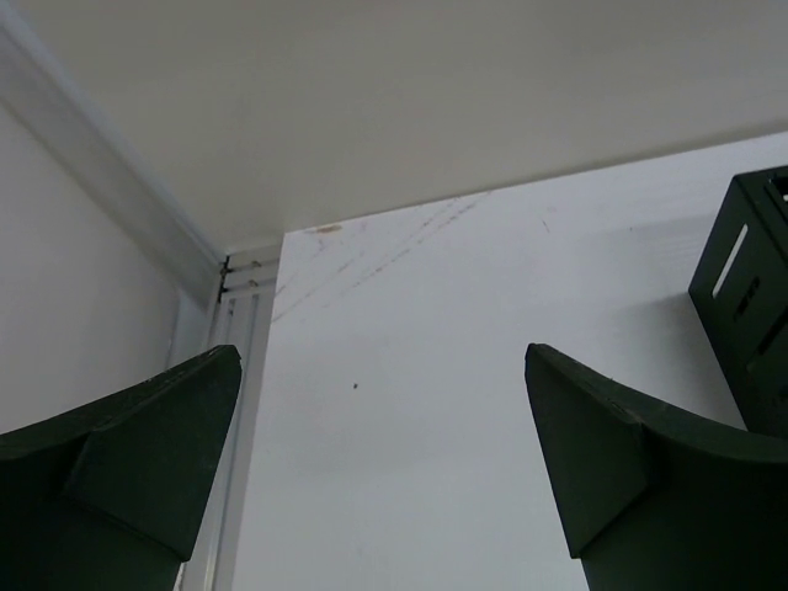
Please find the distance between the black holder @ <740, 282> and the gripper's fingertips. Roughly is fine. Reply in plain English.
About 0.29 m.
